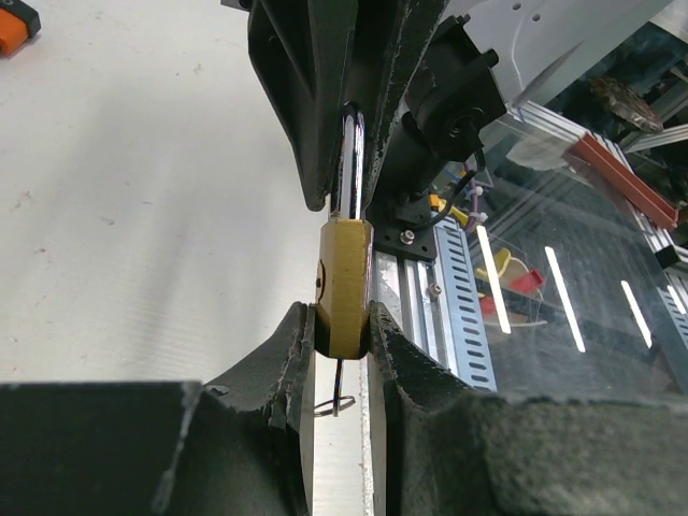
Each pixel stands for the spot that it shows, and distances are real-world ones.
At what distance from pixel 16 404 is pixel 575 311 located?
0.510 m

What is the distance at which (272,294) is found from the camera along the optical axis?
0.994ft

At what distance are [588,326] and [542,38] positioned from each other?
0.990ft

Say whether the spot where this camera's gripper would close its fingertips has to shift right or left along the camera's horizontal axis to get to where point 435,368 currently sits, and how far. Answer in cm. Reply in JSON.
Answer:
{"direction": "right", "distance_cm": 1.9}

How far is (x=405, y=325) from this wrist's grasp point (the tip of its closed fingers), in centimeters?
20.5

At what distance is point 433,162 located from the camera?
0.381 meters

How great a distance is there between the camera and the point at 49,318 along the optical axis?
0.233 metres

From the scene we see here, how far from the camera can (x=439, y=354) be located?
0.343m

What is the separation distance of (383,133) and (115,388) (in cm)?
12.6

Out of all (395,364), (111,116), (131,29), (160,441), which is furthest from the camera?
(131,29)

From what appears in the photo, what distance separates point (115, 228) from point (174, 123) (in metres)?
0.118

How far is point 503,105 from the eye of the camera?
334mm

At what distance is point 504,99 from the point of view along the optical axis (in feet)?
1.092

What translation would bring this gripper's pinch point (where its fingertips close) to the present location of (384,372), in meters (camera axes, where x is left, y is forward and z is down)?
(-0.008, -0.063, 0.004)

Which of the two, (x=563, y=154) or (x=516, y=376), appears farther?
(x=563, y=154)

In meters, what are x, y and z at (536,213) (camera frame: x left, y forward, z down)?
(-0.246, 0.536, -0.063)

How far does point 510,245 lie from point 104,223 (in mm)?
394

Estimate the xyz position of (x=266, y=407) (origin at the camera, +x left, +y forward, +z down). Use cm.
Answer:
(1.1, 5.8, 2.0)

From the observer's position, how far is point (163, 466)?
32 millimetres

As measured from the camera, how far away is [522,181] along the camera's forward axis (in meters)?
0.569

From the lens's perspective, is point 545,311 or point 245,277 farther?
point 545,311

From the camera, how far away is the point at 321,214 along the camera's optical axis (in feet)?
1.201

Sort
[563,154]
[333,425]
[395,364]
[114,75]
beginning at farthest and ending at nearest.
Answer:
[563,154], [114,75], [333,425], [395,364]

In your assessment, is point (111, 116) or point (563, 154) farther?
point (563, 154)

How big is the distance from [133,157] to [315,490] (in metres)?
0.264

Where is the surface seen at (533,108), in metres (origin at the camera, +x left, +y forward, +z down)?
(-0.330, 0.730, -0.269)

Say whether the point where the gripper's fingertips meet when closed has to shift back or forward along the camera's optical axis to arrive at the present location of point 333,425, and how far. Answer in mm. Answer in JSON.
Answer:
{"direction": "forward", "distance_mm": 121}
